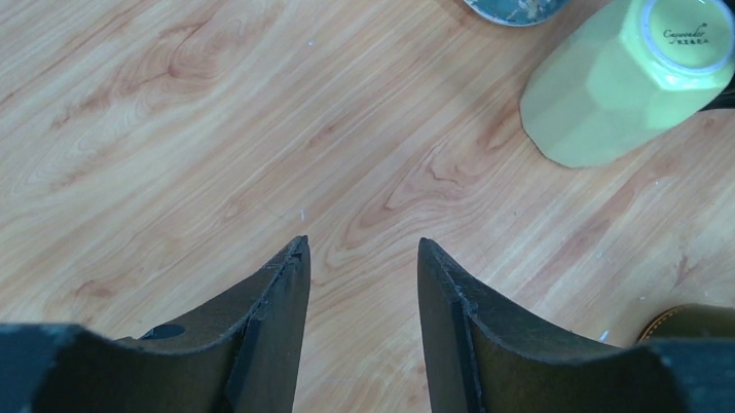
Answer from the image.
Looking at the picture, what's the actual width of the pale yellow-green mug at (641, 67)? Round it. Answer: 3 in
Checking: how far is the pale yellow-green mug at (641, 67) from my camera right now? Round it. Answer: 8 in
